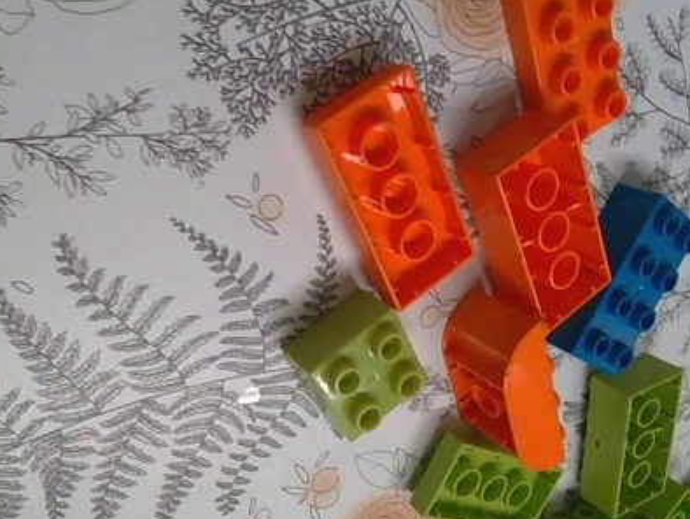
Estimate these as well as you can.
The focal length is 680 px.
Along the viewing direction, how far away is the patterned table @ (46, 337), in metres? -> approximately 0.168 m
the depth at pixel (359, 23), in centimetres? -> approximately 18.9 cm
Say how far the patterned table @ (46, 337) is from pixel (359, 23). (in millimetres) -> approximately 116 mm
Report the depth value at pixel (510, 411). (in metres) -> approximately 0.220 m
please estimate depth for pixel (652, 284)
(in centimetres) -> approximately 25.6 cm
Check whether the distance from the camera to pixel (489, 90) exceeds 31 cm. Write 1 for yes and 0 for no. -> 0
